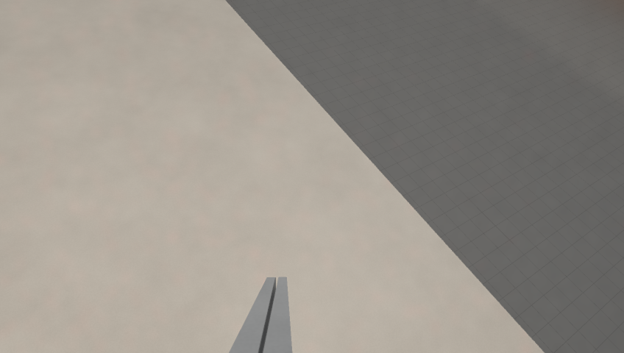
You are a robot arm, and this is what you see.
[request] Give the horizontal offset in the image from the fingertips to the point at (66,209). (Unit: cm)
[reply] Left: 15.1 centimeters.
[request] For the next grasp on the point at (201,276), shift left or shift right?
[reply] Left.
[request] So how far away from us is the point at (66,209) in this picture (cm)?
[reply] 28.8 centimeters.
[request] How far must the end effector move forward until its tips are level with the point at (281,76) (cm)?
[reply] 30.1 centimeters.
